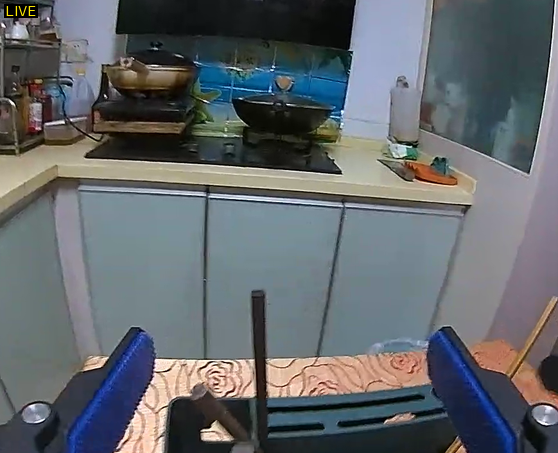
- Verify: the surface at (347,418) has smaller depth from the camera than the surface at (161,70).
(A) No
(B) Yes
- B
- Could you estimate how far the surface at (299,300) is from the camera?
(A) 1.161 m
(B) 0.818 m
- A
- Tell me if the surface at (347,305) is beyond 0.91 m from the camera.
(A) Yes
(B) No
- A
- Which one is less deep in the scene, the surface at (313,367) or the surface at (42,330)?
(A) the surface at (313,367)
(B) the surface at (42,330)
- A
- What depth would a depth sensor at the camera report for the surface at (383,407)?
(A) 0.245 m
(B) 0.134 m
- A
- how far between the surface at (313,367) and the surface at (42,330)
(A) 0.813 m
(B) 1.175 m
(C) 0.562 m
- A
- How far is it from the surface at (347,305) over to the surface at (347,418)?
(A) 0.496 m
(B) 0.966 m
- B
